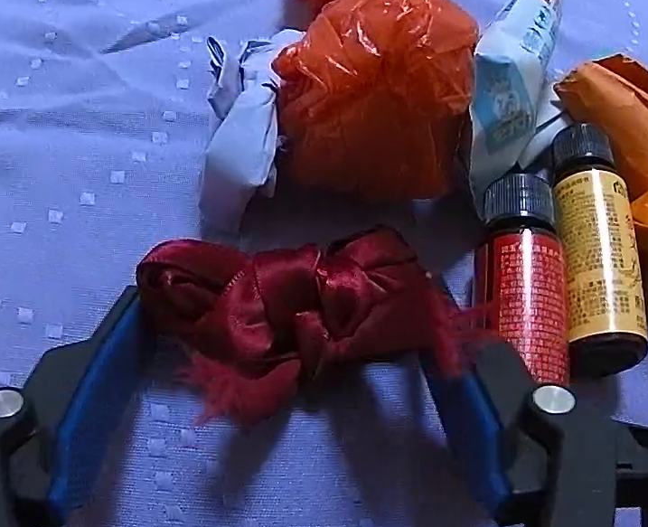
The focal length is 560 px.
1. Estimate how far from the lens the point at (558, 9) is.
15.3 cm
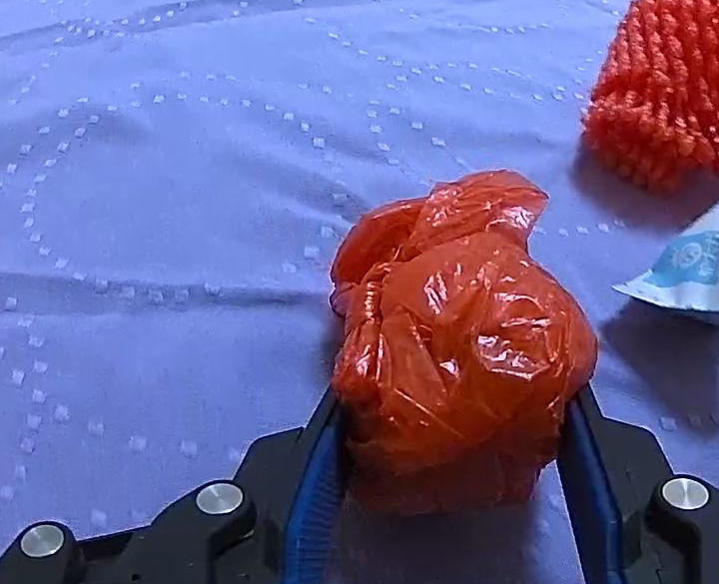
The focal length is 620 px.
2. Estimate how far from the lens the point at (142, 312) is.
15.0 cm
